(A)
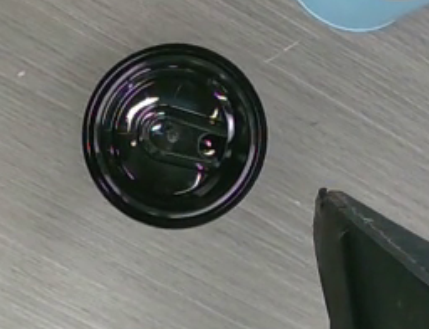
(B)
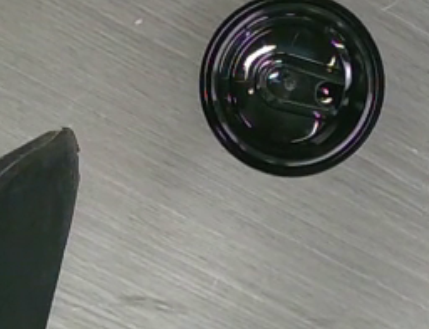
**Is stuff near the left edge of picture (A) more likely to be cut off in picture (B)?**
no

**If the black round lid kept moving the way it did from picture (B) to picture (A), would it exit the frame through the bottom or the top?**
the bottom

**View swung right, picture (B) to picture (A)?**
yes

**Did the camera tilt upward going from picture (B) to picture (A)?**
yes

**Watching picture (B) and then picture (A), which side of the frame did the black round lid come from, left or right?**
right

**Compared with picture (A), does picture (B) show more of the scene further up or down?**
down

